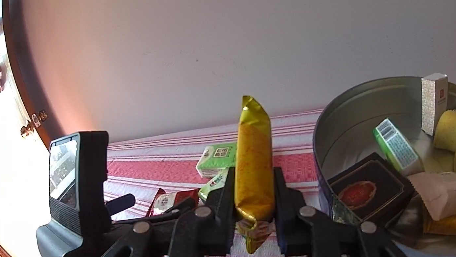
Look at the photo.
What's the minimum gripper opening that fits around the yellow snack packet seen at x=254, y=196 (millimeters)? Number only.
20
